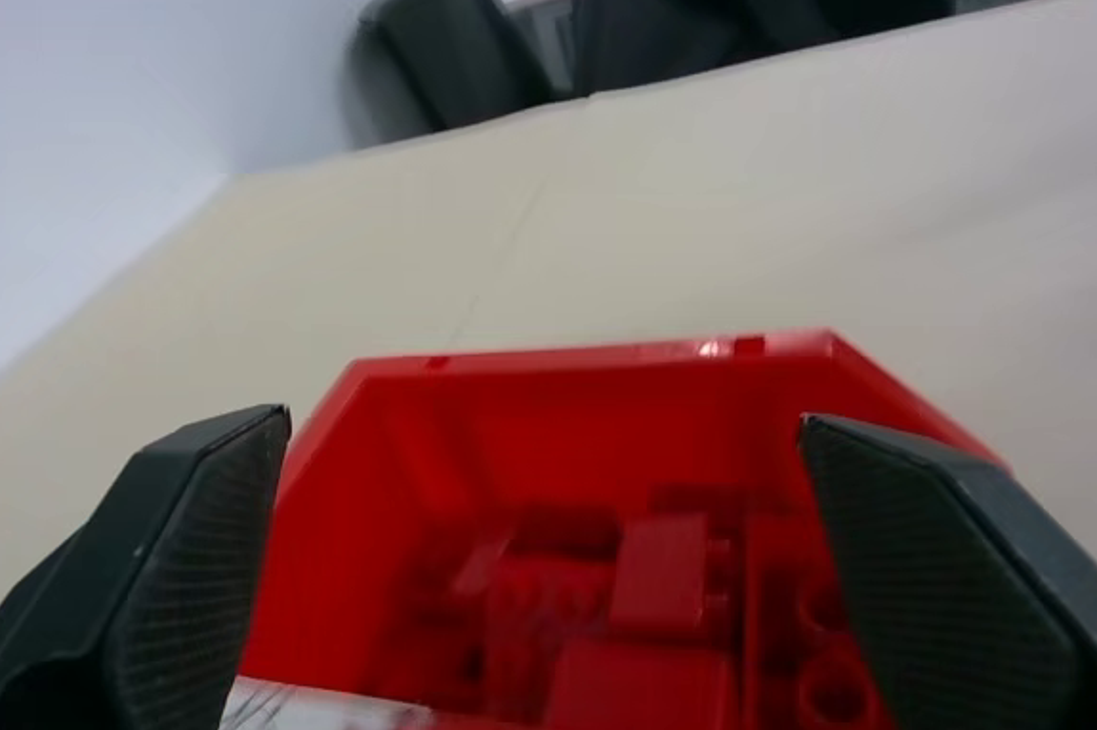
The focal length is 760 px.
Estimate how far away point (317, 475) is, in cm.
21.6
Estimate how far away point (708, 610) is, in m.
0.167
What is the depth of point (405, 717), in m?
0.132
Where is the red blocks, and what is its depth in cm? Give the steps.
Pixel: (619, 597)
Edges: (616, 571), (730, 580)
Apparent size = √((730 - 616)² + (580 - 571)²) = 114 px
True size ≈ 2.7 cm
Depth = focal length · true size / apparent size = 760 · 2.7 / 114 = 18.0 cm
